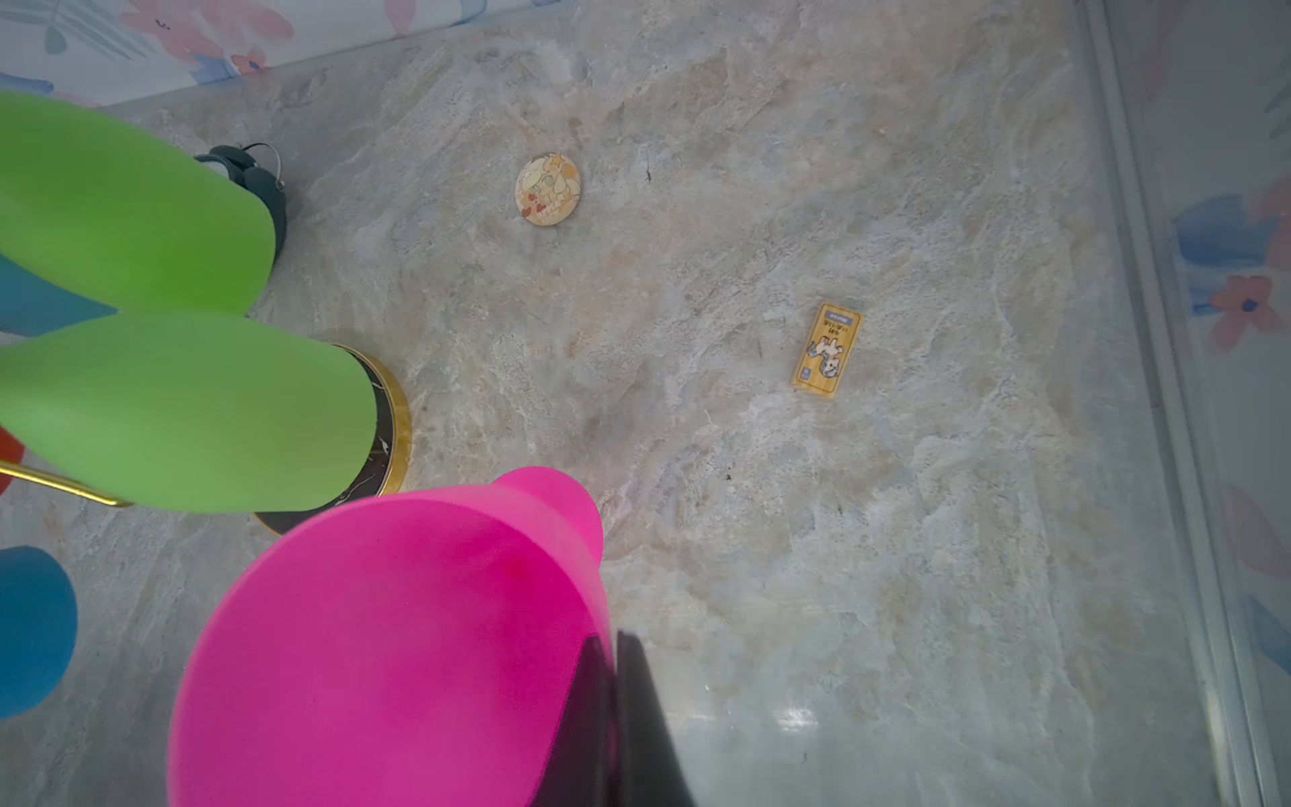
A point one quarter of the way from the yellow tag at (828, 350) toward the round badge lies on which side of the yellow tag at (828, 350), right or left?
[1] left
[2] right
[1]
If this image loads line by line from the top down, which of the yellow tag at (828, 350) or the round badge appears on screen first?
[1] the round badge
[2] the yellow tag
[1]
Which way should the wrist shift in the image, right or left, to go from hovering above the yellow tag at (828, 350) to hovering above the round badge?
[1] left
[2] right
[1]
